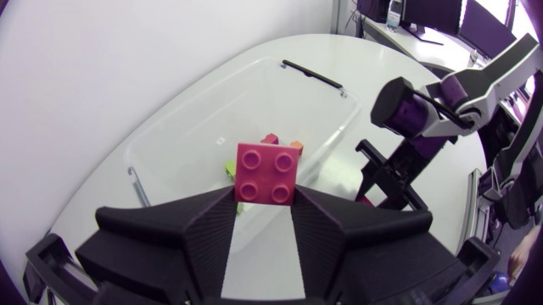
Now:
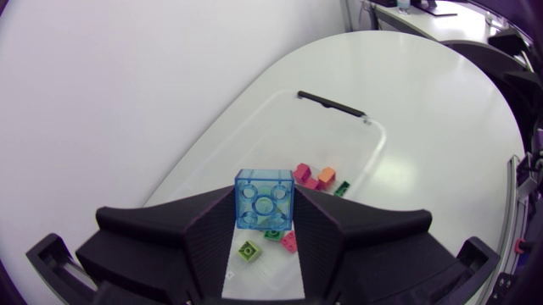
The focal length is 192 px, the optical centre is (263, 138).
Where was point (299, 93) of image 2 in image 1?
[284, 61]
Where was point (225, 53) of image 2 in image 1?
[213, 24]
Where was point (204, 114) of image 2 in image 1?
[179, 78]
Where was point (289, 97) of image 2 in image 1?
[273, 63]
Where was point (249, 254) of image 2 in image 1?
hidden
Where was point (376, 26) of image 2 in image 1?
[360, 36]
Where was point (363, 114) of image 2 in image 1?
[341, 87]
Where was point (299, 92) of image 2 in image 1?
[283, 61]
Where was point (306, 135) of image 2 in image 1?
[281, 105]
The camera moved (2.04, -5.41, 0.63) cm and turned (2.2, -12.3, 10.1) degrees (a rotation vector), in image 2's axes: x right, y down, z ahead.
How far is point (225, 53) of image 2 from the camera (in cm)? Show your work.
In image 1: (213, 24)
Lens distortion: too large to triangulate
Depth ≈ 58.3 cm
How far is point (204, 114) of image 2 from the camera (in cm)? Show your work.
In image 1: (179, 78)
Lens distortion: too large to triangulate
Depth ≈ 60.5 cm
